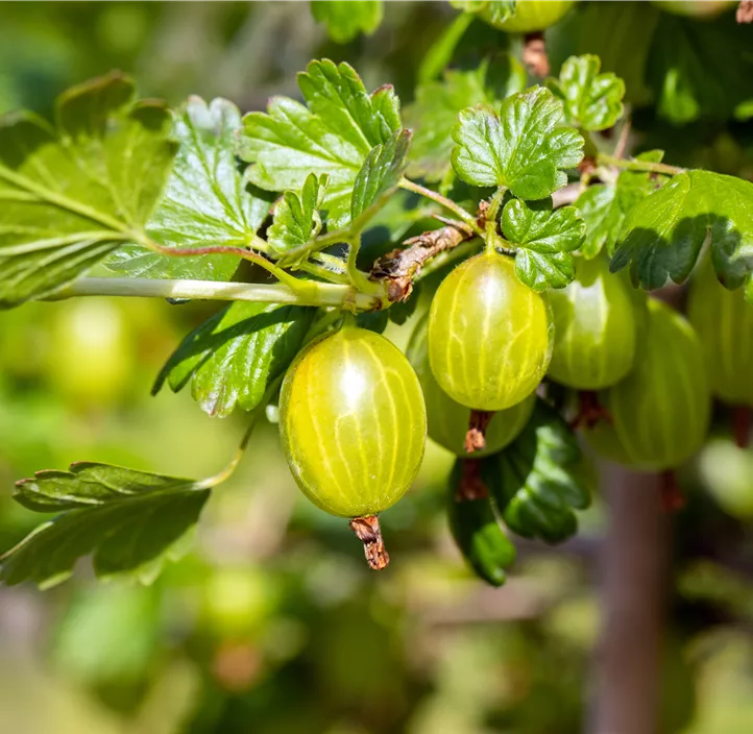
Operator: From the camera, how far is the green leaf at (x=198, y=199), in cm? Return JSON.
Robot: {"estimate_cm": 19.2}
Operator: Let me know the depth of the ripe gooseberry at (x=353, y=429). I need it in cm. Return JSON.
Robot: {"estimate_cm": 16.2}
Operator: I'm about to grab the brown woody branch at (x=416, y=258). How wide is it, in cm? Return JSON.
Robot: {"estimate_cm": 0.4}
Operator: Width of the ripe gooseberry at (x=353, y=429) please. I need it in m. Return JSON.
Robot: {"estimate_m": 0.016}
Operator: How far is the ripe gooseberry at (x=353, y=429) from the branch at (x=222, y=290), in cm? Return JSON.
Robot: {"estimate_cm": 2.2}
